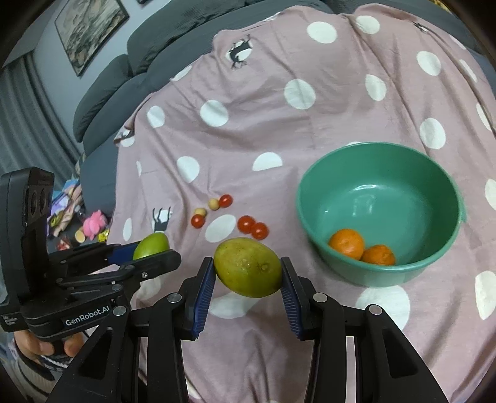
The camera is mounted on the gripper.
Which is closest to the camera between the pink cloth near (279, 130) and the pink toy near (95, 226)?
The pink cloth
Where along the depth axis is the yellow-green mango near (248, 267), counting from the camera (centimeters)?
10.2 cm
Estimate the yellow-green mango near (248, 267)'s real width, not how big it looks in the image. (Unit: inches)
1.6 in
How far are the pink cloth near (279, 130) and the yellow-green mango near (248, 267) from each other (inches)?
14.7 in
